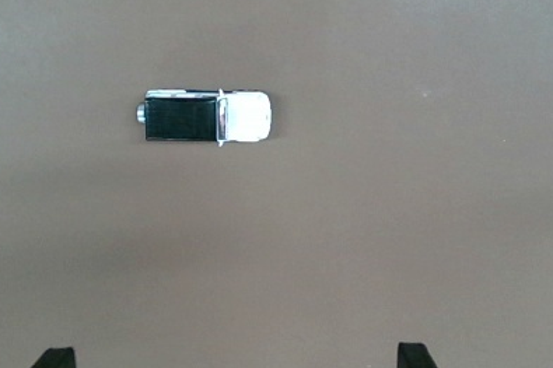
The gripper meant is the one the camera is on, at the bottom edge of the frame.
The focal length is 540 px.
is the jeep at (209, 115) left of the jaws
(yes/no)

yes

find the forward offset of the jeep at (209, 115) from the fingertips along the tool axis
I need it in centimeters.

37.9 centimeters

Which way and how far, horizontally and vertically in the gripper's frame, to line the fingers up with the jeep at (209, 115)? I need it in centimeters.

5.5 centimeters to the left and 6.6 centimeters up

